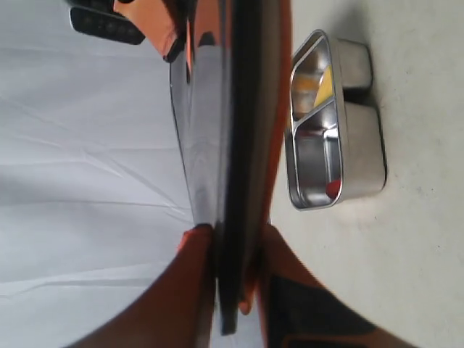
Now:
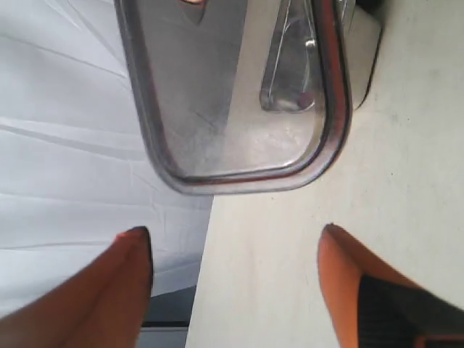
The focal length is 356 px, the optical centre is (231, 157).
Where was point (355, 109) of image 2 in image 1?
[381, 190]
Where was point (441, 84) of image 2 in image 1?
[448, 152]
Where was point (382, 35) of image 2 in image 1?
[380, 118]
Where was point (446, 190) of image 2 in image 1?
out of view
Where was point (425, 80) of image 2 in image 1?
[433, 151]
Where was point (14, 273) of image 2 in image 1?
out of view
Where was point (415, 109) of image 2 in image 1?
[434, 179]
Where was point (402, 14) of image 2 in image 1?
[391, 98]
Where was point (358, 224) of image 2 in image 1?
[426, 307]
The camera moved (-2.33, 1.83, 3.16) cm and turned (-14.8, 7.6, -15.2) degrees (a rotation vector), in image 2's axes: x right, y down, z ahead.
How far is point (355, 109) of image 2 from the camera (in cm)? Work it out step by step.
In image 1: (381, 190)
Lens distortion: small
Corrected for the turn = (381, 190) rotated by (14.8, -7.6, 15.2) degrees = (327, 130)
Parallax in x = 327 - 355 = -28 px
Pixels from centre = 327 - 231 = 96 px
Depth = (focal length * move right - pixels from centre * move ahead) / parallax = (356 * (-2.33) - 96 * 3.16) / (-28) = (-829.48 - 303.36) / (-28) = -1132.84 / (-28) = 40.5 cm
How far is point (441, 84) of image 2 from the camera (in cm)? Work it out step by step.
In image 1: (448, 152)
Lens distortion: small
Corrected for the turn = (448, 152) rotated by (14.8, -7.6, 15.2) degrees = (397, 111)
Parallax in x = 397 - 441 = -44 px
Pixels from centre = 397 - 231 = 166 px
Depth = (focal length * move right - pixels from centre * move ahead) / parallax = (356 * (-2.33) - 166 * 3.16) / (-44) = (-829.48 - 524.56) / (-44) = -1354.04 / (-44) = 30.8 cm
